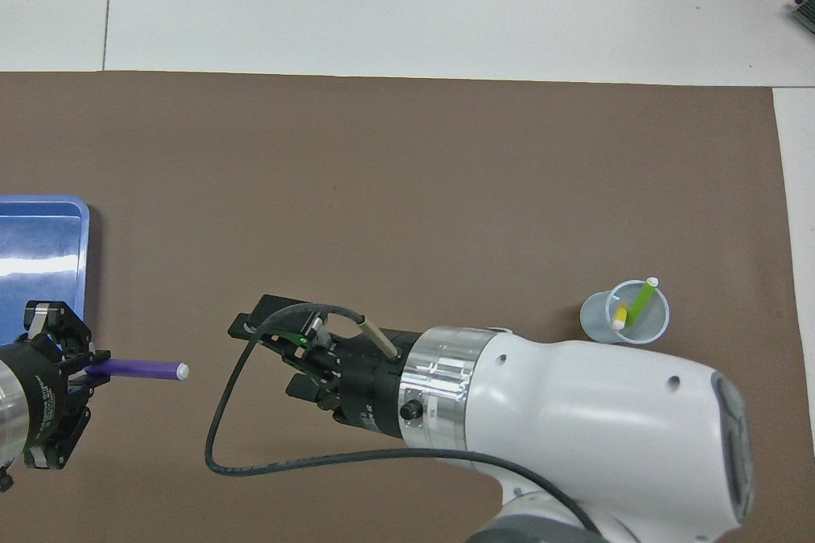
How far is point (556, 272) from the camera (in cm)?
89.2
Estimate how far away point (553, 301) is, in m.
0.887
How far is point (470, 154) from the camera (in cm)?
92.4
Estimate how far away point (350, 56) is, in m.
0.937
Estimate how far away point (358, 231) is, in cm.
89.6
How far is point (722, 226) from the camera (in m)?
0.897
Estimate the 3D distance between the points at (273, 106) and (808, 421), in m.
0.986
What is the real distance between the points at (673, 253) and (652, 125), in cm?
22.1
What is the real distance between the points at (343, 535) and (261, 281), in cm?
40.8
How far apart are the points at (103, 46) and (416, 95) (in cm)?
53.8
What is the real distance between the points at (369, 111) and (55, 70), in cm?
53.5
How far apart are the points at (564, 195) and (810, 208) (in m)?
0.408
